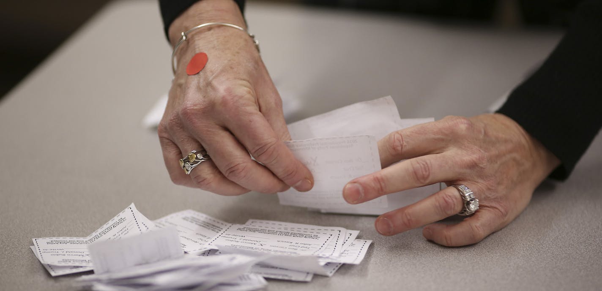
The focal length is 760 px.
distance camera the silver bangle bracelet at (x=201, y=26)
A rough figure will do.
61 centimetres
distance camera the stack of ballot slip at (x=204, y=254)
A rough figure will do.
52 centimetres
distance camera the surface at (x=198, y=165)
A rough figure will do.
55 centimetres
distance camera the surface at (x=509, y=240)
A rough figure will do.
54 centimetres
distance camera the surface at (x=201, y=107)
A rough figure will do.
55 centimetres
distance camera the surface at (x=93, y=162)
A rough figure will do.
66 centimetres
